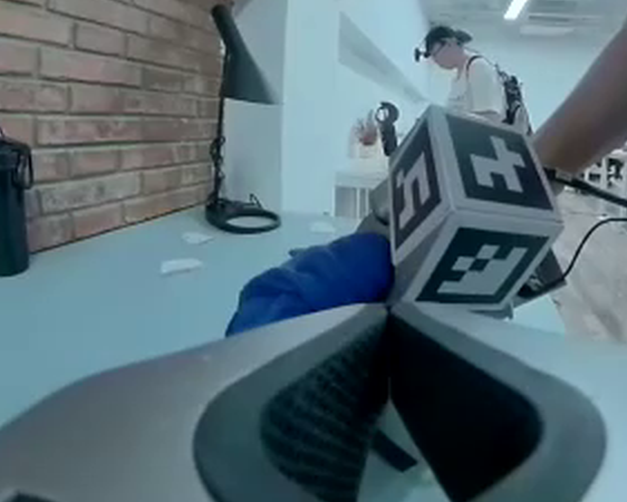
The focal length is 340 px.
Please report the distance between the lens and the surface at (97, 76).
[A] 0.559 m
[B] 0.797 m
A
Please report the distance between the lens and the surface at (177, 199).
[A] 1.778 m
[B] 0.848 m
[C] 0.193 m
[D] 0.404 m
B
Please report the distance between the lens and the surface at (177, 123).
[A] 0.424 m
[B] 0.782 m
B
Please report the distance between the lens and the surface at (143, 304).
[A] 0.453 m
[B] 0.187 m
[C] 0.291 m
A
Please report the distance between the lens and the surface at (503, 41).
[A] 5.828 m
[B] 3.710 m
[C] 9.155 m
B
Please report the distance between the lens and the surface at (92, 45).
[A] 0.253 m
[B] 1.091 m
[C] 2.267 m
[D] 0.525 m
D
